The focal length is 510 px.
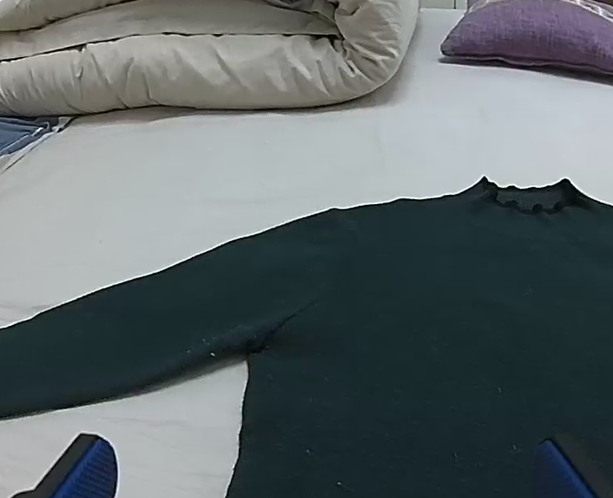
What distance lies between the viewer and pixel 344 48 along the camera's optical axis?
65.2cm

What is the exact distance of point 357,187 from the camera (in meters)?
0.513

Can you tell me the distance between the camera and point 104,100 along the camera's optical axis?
0.763m

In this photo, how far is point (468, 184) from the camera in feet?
1.639

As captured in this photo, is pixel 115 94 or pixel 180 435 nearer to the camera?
pixel 180 435

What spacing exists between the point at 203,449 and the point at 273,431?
0.207 feet

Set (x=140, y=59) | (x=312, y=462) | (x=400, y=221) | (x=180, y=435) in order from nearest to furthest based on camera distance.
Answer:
(x=312, y=462) → (x=180, y=435) → (x=400, y=221) → (x=140, y=59)

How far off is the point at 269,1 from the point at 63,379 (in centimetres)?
59.9

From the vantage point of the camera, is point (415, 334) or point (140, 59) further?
point (140, 59)

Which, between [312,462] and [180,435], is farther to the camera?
[180,435]

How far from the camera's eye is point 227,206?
51.4cm

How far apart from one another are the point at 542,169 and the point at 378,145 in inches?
7.50

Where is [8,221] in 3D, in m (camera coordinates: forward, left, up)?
(0.562, 0.373, 0.042)

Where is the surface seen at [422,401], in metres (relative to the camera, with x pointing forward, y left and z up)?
(0.263, -0.063, -0.082)

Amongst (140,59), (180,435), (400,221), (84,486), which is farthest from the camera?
(140,59)

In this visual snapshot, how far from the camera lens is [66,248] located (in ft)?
1.620

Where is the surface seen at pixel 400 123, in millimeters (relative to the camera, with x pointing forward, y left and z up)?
(634, -120, 163)

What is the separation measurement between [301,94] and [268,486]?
56.0 cm

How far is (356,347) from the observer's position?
0.991ft

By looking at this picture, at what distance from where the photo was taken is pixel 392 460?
23.5 cm

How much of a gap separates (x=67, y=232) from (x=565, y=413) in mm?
499

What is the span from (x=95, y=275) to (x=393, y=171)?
1.045 ft

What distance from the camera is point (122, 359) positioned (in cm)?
32.3
